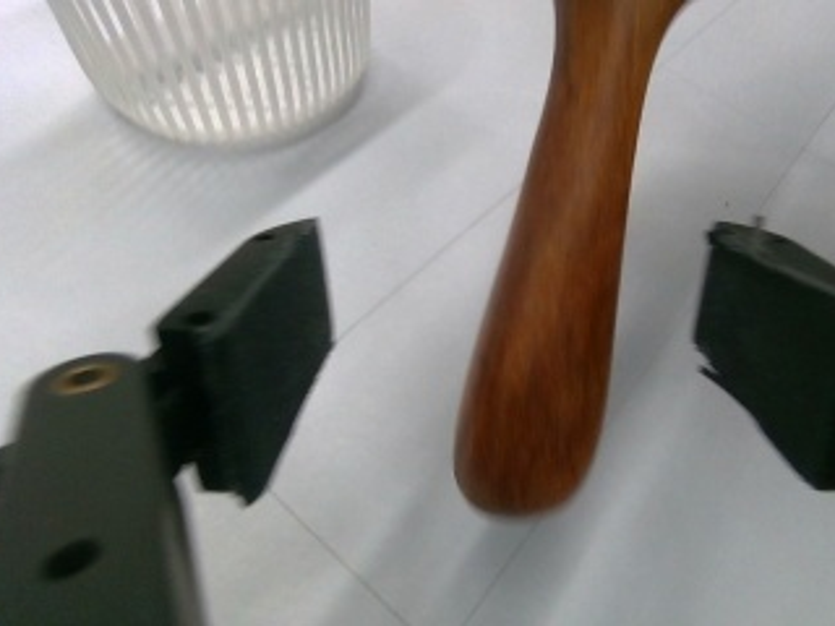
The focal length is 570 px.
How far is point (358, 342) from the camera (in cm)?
20.5
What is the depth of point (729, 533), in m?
0.188
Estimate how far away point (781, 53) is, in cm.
35.6
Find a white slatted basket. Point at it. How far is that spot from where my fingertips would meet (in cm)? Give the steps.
Where the fingertips would meet: pixel (500, 288), depth: about 10.8 cm
White slatted basket: pixel (223, 71), depth: about 20.7 cm
Forward = object depth - fingertip depth = 20.7 - 10.8 = 9.9 cm
Right of the fingertips: about -9.7 cm
Down from the fingertips: about -8.4 cm
Straight-line distance = sqrt(forward^2 + right^2 + down^2) = sqrt(9.9^2 + (-9.7)^2 + (-8.4)^2) = 16.2 cm
